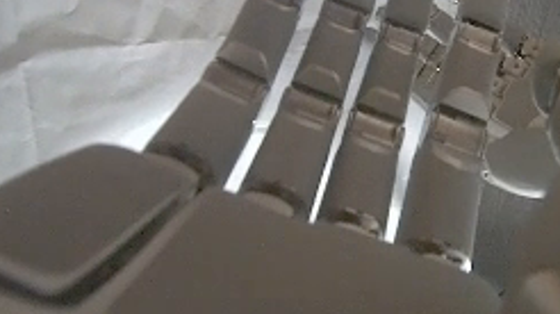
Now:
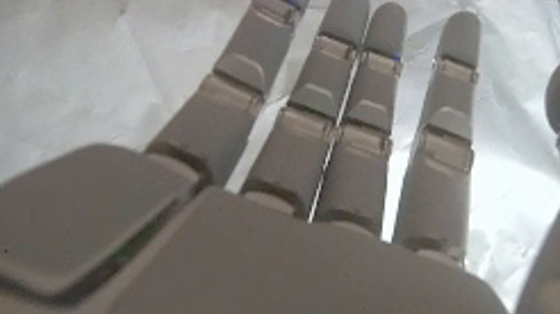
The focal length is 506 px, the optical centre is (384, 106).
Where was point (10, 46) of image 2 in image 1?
out of view
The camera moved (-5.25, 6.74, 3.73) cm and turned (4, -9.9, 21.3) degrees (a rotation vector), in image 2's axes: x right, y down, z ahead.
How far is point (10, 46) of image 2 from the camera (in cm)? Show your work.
In image 1: out of view, so can't triangulate
Depth by eye ~ 44.6 cm
